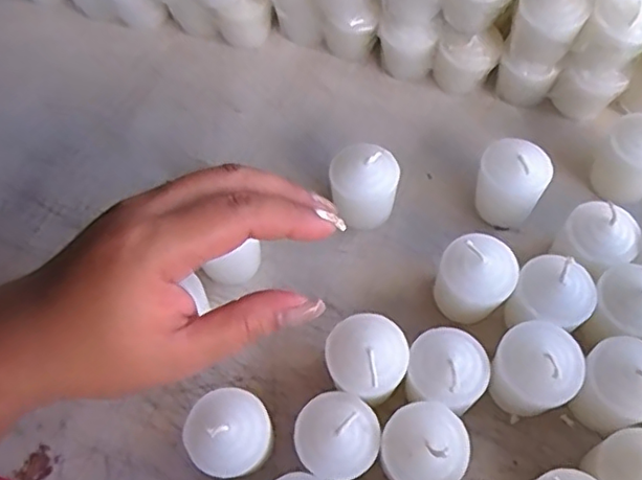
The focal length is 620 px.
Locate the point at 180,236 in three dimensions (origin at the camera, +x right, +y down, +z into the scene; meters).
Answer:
(-0.050, -0.001, 0.223)

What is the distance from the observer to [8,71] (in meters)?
0.428

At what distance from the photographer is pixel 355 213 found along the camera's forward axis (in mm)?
344

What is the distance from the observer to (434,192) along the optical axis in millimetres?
376

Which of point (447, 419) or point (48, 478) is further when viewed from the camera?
point (48, 478)

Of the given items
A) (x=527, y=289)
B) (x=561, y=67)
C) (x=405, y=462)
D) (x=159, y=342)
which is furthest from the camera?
(x=561, y=67)

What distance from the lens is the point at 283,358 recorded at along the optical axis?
333 millimetres

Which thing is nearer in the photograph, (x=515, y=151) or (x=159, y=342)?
(x=159, y=342)

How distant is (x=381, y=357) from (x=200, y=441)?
0.087m

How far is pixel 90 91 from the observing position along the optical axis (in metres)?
0.419

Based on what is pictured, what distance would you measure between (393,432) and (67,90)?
31.1 cm

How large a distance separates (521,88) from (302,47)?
0.498 feet

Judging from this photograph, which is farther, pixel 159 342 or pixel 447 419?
pixel 447 419

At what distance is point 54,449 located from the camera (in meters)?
0.318

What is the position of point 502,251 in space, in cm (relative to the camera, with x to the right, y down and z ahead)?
(9.1, 0.6, 31.1)

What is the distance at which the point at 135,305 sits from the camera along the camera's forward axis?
21.8 cm

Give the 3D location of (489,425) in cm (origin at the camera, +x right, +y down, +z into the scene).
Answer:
(8.4, 9.3, 31.2)

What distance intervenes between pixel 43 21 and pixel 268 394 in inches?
12.64

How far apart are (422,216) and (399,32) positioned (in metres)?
0.118

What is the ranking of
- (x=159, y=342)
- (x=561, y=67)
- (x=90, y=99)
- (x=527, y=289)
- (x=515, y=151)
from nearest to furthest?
(x=159, y=342), (x=527, y=289), (x=515, y=151), (x=561, y=67), (x=90, y=99)

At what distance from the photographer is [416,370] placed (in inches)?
11.51

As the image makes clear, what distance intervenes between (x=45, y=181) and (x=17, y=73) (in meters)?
0.089

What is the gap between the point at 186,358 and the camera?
9.24 inches
